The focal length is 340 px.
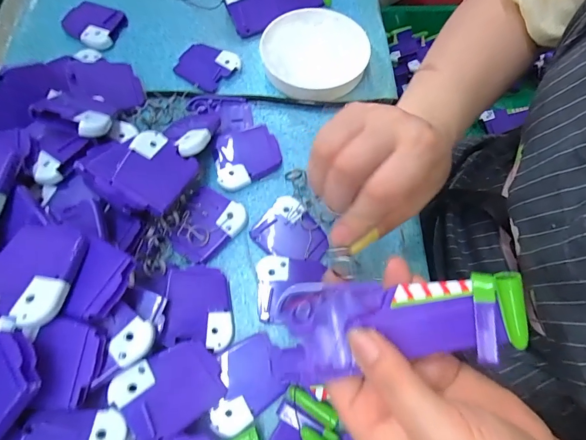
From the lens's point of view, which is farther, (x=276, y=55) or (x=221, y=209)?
(x=276, y=55)

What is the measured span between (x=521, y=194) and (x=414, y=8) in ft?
2.08

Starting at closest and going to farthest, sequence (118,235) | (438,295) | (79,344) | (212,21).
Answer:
(438,295) → (79,344) → (118,235) → (212,21)

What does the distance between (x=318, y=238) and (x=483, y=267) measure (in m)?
0.15

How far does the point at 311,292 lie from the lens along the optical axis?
0.19m

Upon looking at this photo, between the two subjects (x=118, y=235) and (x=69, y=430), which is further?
(x=118, y=235)

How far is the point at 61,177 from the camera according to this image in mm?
260

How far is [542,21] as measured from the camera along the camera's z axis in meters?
0.26

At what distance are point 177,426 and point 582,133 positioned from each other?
12.07 inches

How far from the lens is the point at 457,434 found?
14.1cm

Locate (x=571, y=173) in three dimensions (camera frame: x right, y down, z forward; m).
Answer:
(0.171, -0.029, 0.210)

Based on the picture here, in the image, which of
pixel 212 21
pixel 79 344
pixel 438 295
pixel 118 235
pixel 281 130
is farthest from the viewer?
pixel 212 21

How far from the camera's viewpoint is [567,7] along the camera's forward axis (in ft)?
0.83

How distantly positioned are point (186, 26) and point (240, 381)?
370 millimetres

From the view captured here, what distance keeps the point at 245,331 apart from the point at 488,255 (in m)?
0.22

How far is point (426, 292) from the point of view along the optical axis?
0.18 meters

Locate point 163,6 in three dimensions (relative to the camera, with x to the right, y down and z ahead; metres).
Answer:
(-0.149, -0.246, 0.395)

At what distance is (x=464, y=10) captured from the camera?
1.017ft

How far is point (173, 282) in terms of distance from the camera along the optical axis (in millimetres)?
262

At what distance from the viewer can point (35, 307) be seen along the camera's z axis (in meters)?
0.20

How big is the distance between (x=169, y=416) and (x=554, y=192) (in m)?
0.28

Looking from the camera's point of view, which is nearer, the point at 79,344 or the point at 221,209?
the point at 79,344

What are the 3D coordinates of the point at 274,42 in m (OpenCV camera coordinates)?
(-0.018, -0.178, 0.344)
